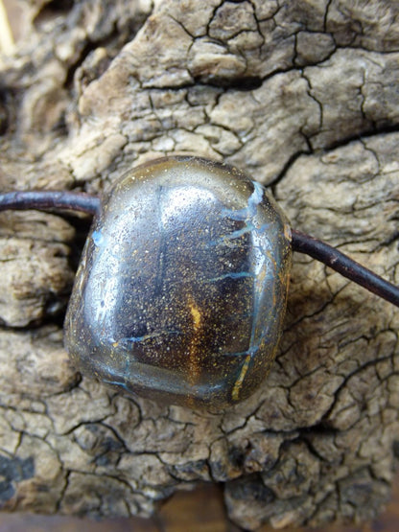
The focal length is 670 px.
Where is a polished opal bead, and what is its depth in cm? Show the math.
Location: (182, 285)
Edge pixels: (152, 398), (213, 162)
Span in the image = √((213 − 152)² + (398 − 162)²) = 244 px
Physical span ≈ 2.1 cm
Depth = focal length × physical span / span in the image = 670 × 2.1 / 244 = 5.8 cm
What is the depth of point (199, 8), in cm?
6.9
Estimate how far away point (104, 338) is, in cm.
5.8
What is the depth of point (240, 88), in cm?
7.2
